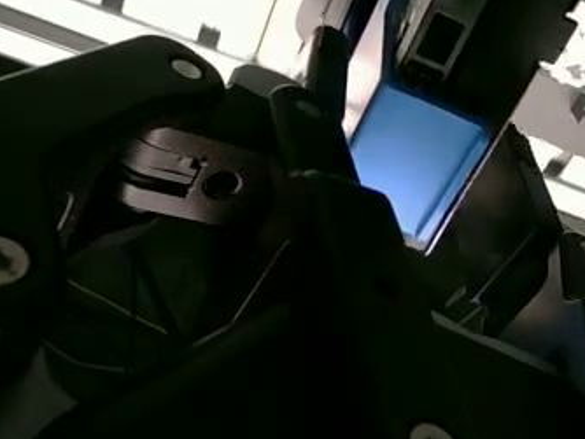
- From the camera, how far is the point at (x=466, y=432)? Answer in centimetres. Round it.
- Approximately 7 centimetres.
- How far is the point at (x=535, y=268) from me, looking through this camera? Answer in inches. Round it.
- About 5 inches.
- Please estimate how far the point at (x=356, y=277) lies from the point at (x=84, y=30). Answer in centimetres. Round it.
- About 24 centimetres.
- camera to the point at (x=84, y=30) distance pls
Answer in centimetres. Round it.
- It's roughly 29 centimetres from the lens.
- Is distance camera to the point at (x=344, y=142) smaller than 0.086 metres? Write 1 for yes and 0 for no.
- 0
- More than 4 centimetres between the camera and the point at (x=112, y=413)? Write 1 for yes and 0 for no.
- 1
